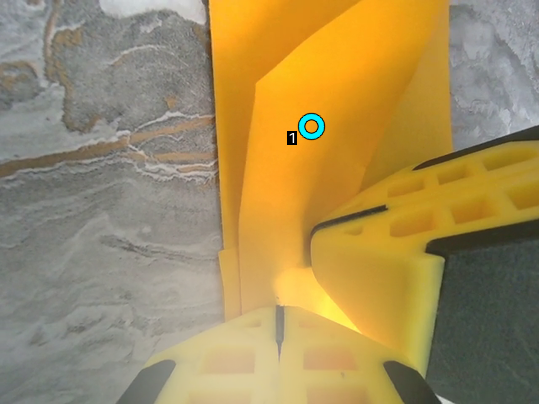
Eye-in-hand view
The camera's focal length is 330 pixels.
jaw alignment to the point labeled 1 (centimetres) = 1 to the right and 5 up
